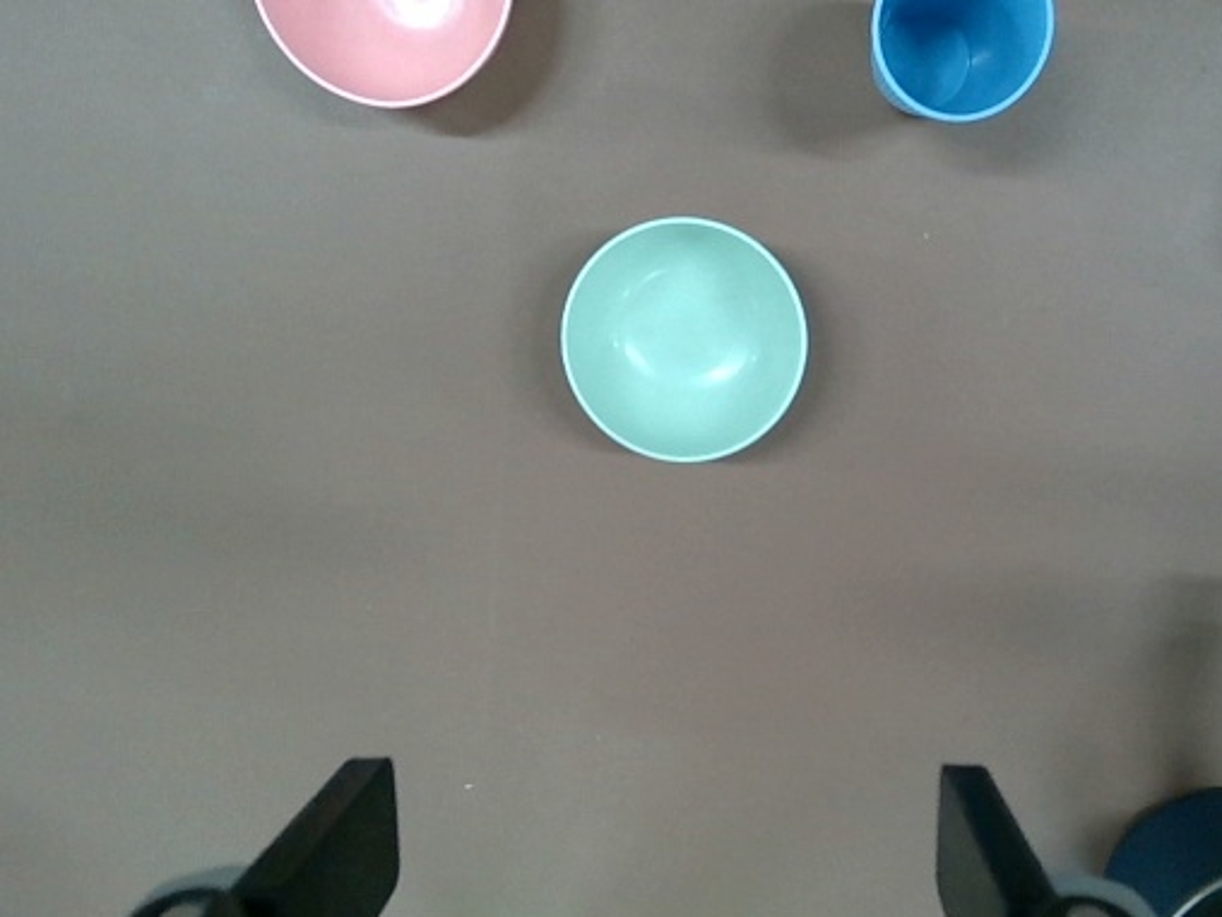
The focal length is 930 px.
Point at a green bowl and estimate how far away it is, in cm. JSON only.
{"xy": [686, 321], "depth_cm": 55.2}
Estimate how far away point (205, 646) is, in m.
0.618
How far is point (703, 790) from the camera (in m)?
0.639
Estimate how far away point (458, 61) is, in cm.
50.2
